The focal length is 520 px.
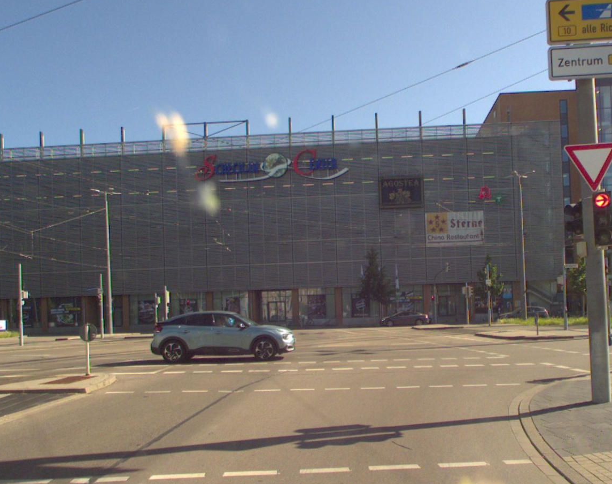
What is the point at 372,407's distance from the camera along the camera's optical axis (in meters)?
7.79

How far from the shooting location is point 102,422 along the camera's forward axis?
713 centimetres

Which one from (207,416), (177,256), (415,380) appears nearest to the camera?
(207,416)

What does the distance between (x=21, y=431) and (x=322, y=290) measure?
57126 mm

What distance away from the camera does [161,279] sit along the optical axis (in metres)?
65.6

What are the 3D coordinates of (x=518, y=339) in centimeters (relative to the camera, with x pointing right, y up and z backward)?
(921, -412, -2140)

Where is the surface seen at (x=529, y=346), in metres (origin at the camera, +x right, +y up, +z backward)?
(7.90, -3.62, -17.36)

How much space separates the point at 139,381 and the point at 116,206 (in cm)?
5996

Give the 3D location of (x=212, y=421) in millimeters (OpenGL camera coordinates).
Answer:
(-1295, -2484, -7131)

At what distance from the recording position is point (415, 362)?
45.4 ft

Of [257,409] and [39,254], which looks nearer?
[257,409]

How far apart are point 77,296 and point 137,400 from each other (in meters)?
63.5

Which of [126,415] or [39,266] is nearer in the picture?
[126,415]

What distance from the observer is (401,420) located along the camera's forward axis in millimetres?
6876

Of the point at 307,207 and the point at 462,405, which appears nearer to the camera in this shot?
the point at 462,405

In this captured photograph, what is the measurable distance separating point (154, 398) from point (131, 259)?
6092cm

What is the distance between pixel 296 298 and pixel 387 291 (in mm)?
14161

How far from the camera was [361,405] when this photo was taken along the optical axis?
794 cm

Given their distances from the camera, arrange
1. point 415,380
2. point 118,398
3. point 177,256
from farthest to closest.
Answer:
1. point 177,256
2. point 415,380
3. point 118,398

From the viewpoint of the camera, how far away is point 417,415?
23.9 ft

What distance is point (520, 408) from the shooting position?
24.4ft

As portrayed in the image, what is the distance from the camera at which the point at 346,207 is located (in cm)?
6361

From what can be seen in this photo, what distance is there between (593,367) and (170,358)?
37.8 feet
